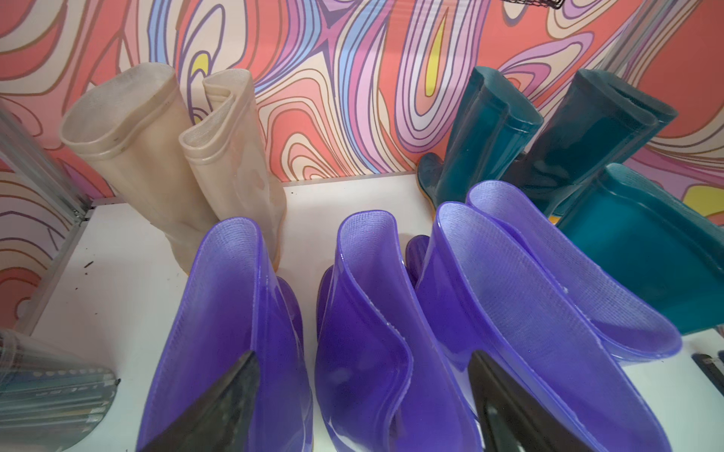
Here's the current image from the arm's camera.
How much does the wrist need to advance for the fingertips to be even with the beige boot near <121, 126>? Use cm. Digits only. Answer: 18.0
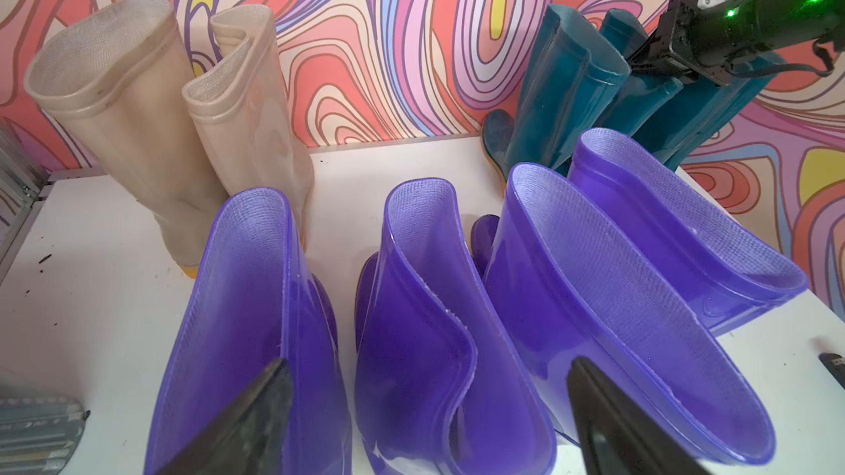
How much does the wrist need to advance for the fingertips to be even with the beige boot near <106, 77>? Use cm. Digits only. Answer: 18.4
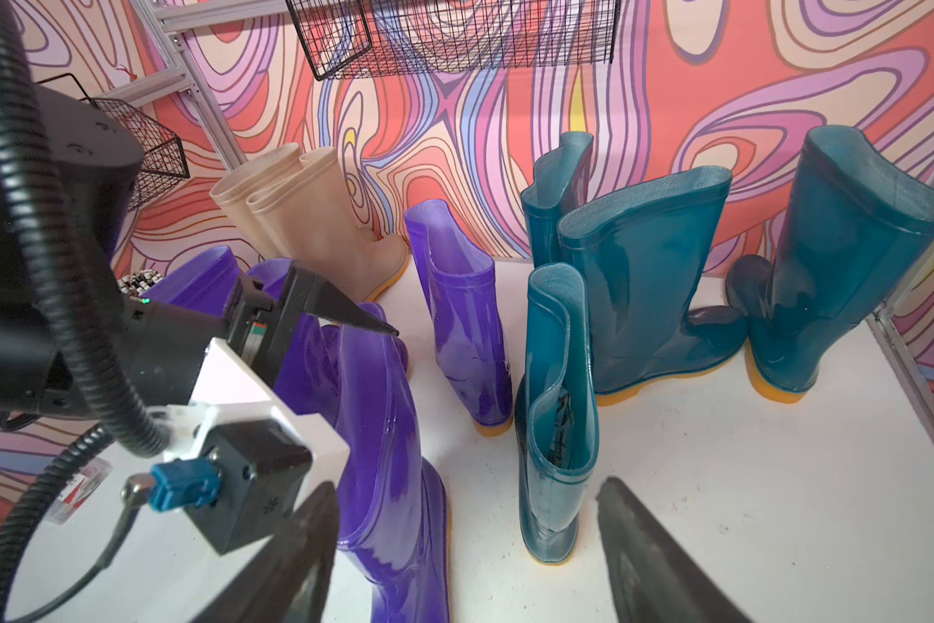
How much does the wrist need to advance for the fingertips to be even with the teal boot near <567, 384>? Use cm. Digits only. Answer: 13.6
